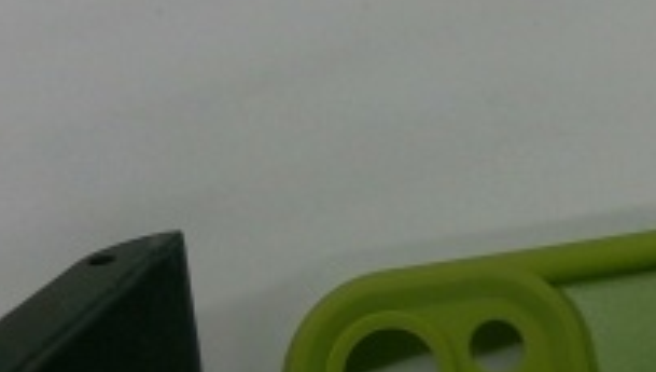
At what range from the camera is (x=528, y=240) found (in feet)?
0.398

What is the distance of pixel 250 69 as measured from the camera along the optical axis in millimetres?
141

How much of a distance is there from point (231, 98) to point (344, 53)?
0.076ft

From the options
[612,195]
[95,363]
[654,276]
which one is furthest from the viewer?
[612,195]

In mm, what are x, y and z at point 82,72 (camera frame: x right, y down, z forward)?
(-45, -21, 145)

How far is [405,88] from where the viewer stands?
0.136 metres

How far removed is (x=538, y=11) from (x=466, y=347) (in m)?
0.073

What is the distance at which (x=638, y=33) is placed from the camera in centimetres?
13.2

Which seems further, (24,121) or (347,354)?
(24,121)

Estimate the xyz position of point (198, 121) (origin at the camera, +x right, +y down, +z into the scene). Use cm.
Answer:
(-2.3, -1.2, 13.8)

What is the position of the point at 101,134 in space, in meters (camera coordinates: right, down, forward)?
(-0.040, -0.009, 0.139)

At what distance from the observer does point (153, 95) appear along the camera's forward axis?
141 millimetres

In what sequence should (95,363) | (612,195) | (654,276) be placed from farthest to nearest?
(612,195) > (654,276) > (95,363)

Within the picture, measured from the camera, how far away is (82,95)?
0.468ft

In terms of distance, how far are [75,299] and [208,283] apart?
4.5cm

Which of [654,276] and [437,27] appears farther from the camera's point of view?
[437,27]

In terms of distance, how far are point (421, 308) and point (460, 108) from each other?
46 mm

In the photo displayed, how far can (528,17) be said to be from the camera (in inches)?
5.40

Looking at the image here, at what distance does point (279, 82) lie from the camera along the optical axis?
0.139 m

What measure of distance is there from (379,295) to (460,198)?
0.101 feet

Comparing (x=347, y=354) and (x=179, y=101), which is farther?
(x=179, y=101)

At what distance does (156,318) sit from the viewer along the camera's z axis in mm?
88

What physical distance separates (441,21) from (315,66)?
0.027m
